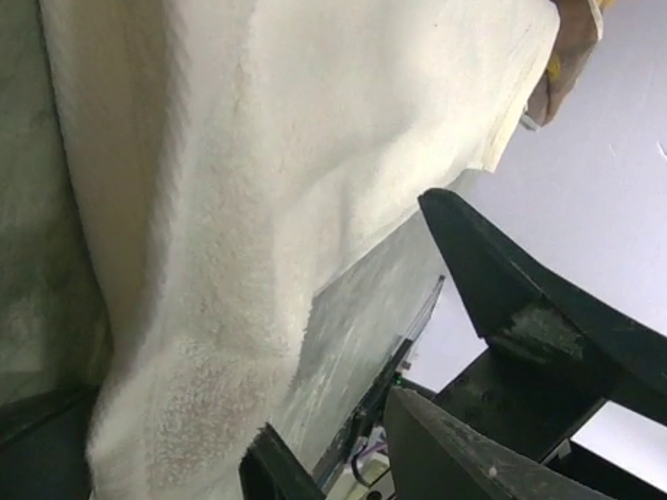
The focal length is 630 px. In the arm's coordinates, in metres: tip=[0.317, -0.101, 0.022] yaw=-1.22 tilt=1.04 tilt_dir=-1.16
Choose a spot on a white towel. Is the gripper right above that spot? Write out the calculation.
White towel: pixel (278, 97)
Spot straight below the gripper: (229, 393)
Offset right in the image ~ 0.056 m
Offset up in the image ~ 0.045 m
Image right, in the arm's axes = (cos(yaw), sin(yaw)) = (cos(-1.22), sin(-1.22)) = (0.344, -0.939)
Image up, in the arm's axes = (-sin(yaw), cos(yaw)) = (0.939, 0.344)
Move = offset right * image right + offset up * image up = 0.056 * (0.344, -0.939) + 0.045 * (0.939, 0.344) = (0.062, -0.037) m
Goal = tip + move = (0.317, -0.101) + (0.062, -0.037) = (0.379, -0.138) m
Length of the move = sqrt(0.062**2 + (-0.037)**2) = 0.072 m
Lined up (within 0.02 m)? 0.072 >= 0.02, so no
